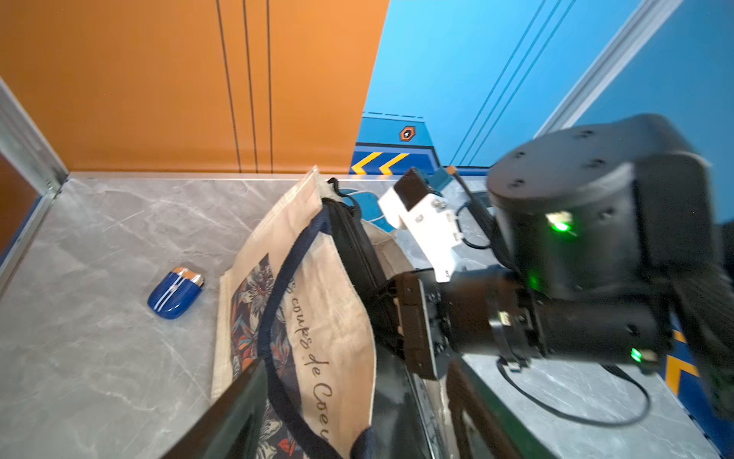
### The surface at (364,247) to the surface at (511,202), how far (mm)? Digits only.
144

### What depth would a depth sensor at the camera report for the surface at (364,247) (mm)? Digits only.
245

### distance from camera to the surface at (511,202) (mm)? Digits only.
121

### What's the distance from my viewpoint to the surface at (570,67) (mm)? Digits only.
649

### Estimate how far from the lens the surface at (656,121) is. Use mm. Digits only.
113

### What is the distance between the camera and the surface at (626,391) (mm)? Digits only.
492

